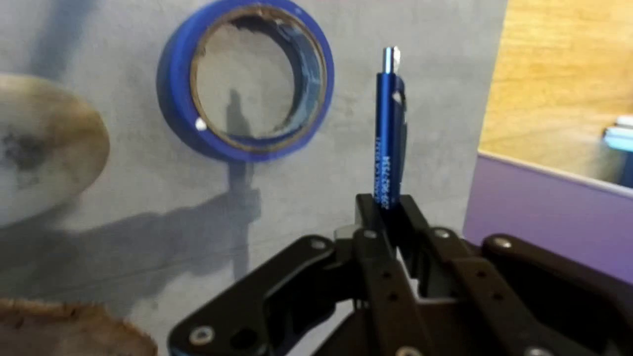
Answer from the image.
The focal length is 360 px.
<question>need width of the pen at (384, 123)</question>
<answer>1.3 centimeters</answer>
<question>Report the longest visible dimension of the pen at (384, 123).
Options: 6.6 centimeters | 13.1 centimeters</question>
<answer>6.6 centimeters</answer>
<question>please estimate depth for the pen at (384, 123)
Options: 8.7 centimeters | 14.7 centimeters | 5.2 centimeters</question>
<answer>14.7 centimeters</answer>
